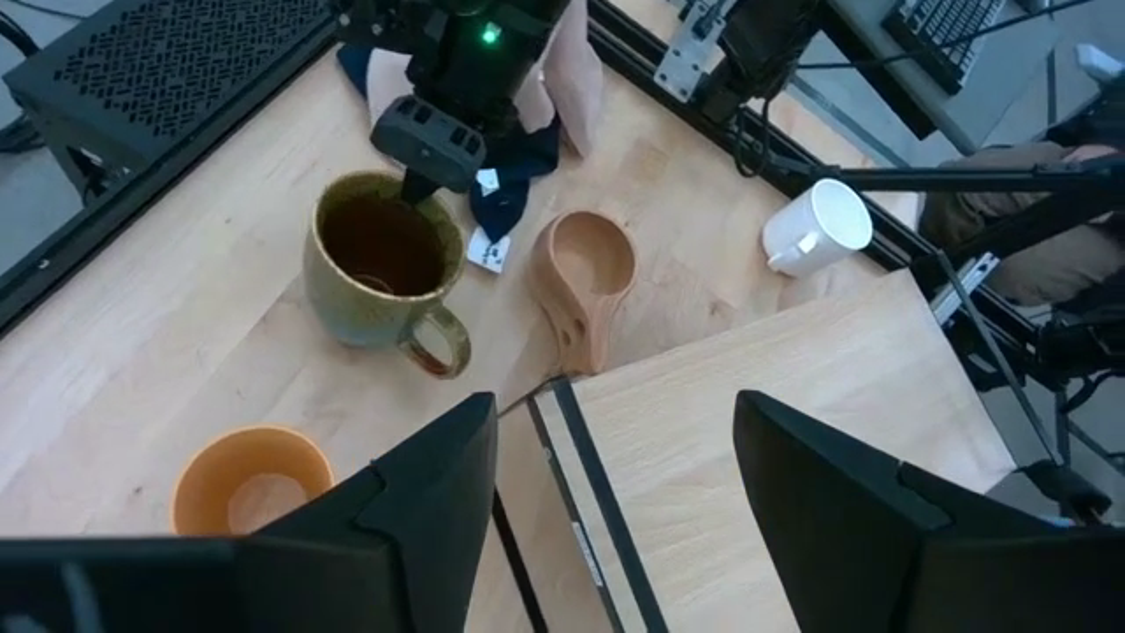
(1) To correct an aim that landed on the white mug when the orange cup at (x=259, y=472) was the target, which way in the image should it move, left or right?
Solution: left
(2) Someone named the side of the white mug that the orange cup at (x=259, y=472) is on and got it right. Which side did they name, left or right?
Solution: left
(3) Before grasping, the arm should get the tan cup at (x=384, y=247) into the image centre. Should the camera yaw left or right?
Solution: left
